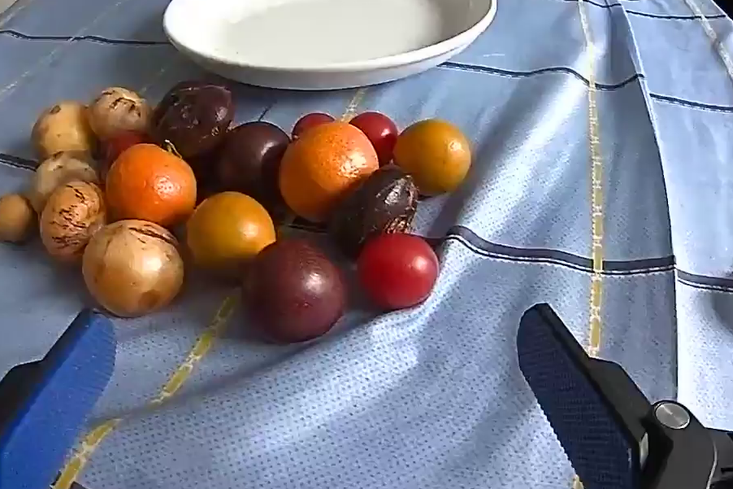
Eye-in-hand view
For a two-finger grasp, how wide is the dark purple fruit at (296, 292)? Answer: around 0.038 metres
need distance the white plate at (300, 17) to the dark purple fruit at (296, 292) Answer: around 0.286 metres
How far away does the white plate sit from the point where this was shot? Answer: around 0.404 metres
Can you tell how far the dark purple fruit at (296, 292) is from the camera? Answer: around 0.175 metres
